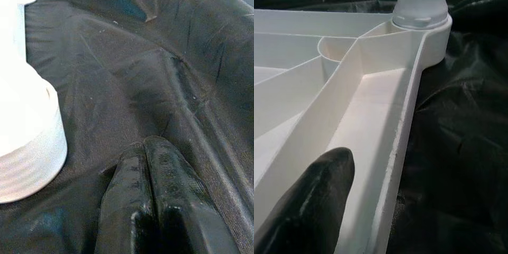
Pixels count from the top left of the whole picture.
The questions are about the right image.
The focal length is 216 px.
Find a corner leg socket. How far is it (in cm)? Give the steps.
Location: (422, 24)
Edges: (392, 14), (449, 14)
Apparent size = 449 - 392 = 57 px
True size ≈ 6.2 cm
Depth = focal length · true size / apparent size = 216 · 6.2 / 57 = 23.5 cm
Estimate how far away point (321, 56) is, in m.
0.21
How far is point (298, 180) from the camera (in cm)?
6.9
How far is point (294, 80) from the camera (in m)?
0.19
